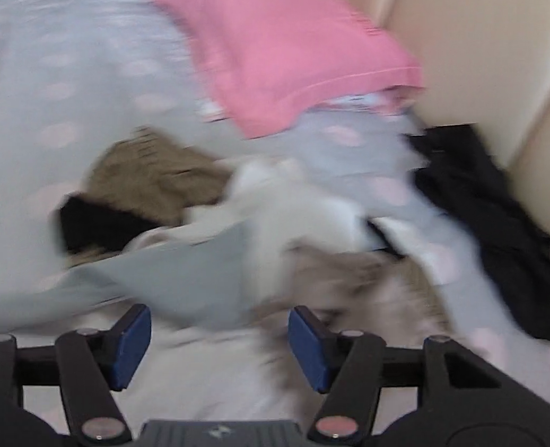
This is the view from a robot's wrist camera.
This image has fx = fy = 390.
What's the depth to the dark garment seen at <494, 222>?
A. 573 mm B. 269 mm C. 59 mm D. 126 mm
A
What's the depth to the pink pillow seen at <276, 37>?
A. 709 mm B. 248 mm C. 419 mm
A
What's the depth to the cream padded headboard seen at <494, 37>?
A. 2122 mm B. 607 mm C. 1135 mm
B
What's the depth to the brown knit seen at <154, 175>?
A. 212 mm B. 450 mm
B
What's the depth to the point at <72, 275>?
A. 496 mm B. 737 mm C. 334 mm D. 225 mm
C
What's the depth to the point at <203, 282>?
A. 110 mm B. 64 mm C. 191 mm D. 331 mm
D
